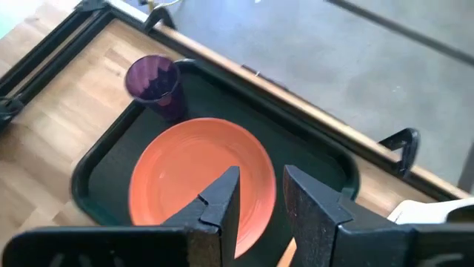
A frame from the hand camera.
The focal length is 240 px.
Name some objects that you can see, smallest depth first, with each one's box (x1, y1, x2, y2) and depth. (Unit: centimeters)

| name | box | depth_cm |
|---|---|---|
| white plastic object | [387, 197, 474, 224] | 38.7 |
| purple plastic cup | [125, 55, 187, 121] | 43.7 |
| dark green tray | [72, 60, 359, 266] | 44.8 |
| orange plate | [129, 118, 276, 257] | 45.6 |

